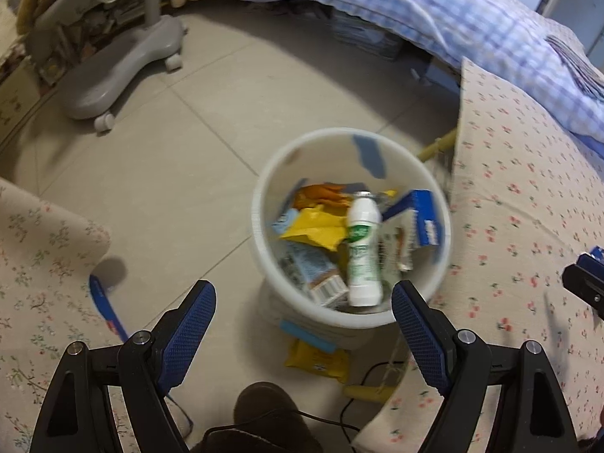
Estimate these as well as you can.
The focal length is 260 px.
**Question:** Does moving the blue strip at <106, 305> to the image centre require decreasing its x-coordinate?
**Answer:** no

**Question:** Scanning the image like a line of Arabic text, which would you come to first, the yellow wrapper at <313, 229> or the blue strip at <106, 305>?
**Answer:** the yellow wrapper

